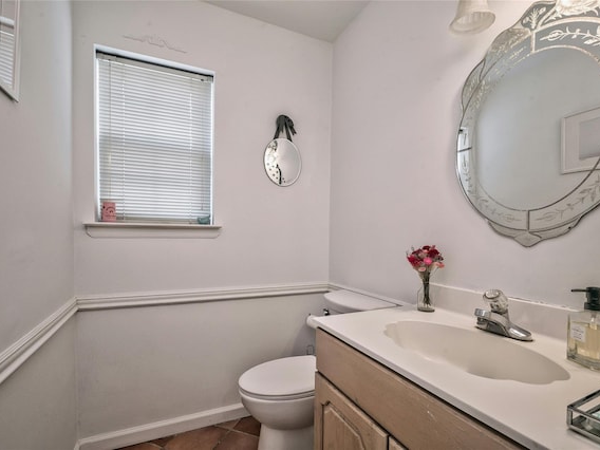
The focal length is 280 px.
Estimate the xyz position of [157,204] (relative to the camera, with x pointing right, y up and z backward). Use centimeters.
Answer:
(-87, 13, -170)

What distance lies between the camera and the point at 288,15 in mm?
1837

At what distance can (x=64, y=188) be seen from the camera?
131 cm

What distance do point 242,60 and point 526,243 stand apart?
72.5 inches

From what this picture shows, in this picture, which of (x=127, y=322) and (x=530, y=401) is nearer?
(x=530, y=401)

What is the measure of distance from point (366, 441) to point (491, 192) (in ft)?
3.12

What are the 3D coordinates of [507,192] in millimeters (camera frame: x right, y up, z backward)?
(747, 117, -1036)

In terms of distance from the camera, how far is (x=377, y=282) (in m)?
1.63

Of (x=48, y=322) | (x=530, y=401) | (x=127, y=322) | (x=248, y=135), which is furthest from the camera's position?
(x=248, y=135)

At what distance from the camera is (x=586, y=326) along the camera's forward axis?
0.72 meters

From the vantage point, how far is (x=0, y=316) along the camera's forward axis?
2.41ft

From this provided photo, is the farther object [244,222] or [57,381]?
[244,222]

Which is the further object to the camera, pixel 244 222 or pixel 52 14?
pixel 244 222

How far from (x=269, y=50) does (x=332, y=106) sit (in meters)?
0.57

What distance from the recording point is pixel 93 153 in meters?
1.51

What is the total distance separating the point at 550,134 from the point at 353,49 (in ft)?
4.52

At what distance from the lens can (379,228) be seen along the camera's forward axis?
5.37 feet

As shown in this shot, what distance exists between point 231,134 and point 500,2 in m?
1.42

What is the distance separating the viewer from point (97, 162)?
1.54 meters

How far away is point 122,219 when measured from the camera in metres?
1.61

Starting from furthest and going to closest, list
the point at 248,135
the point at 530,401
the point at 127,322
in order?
the point at 248,135 → the point at 127,322 → the point at 530,401

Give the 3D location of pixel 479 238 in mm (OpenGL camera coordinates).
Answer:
(703, -51, -1128)

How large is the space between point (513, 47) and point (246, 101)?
4.61 ft
